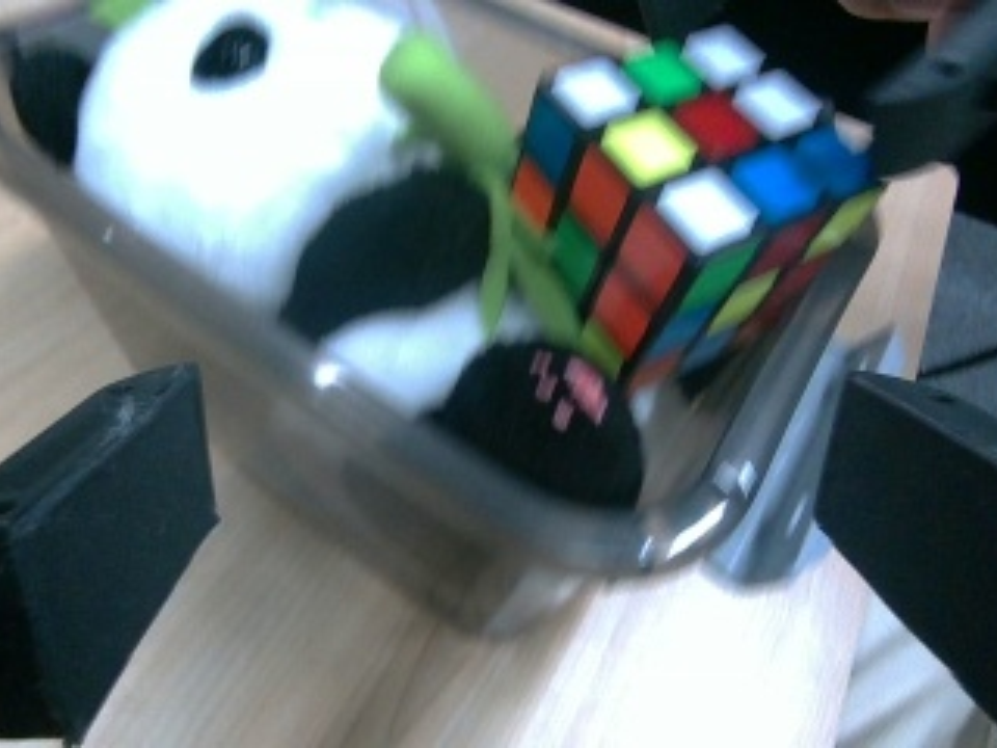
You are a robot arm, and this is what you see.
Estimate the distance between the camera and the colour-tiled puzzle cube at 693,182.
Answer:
14.4 cm.
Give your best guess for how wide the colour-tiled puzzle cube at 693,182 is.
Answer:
7.1 cm.
